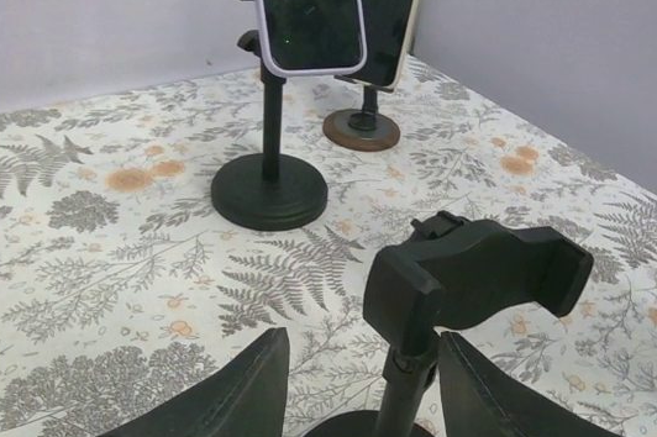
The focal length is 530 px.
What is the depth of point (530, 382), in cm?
40.1
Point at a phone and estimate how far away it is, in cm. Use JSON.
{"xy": [308, 5], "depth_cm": 36.1}
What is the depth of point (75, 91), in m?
0.628
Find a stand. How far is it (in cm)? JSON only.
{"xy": [362, 130], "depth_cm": 63.0}
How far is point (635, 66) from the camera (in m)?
0.669
